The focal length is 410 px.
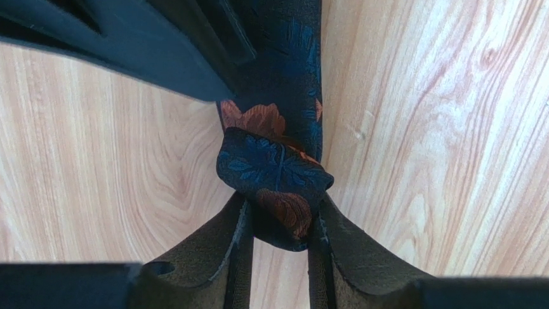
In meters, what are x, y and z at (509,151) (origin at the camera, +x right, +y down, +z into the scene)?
(0.078, -0.001, 0.135)

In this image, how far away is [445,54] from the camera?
12.5 centimetres

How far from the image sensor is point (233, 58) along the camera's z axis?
0.122 metres

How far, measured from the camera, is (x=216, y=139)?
0.153 meters

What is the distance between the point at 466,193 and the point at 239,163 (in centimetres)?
8.1

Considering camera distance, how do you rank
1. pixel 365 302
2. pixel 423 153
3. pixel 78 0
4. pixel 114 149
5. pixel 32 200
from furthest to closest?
pixel 32 200 → pixel 114 149 → pixel 423 153 → pixel 78 0 → pixel 365 302

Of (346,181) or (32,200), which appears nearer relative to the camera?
(346,181)

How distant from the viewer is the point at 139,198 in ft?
0.565

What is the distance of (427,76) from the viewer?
0.422 feet

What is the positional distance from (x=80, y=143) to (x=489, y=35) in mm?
152

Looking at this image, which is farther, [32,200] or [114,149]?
[32,200]

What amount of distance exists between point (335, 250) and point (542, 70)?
0.296 feet

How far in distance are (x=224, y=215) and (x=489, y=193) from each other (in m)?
0.095

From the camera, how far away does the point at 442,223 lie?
5.97 inches

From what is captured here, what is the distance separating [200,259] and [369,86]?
82 mm

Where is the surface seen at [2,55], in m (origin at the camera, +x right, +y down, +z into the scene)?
(-0.102, -0.037, 0.154)

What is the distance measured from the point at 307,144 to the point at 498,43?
66 mm

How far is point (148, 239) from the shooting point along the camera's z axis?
0.182m

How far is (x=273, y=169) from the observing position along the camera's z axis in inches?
4.86

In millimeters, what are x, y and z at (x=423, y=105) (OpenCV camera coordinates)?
(49, -16, 133)

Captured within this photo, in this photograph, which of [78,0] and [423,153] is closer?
[78,0]

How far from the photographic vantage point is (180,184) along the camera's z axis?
0.542 feet

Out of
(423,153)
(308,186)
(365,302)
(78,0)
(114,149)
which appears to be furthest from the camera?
(114,149)
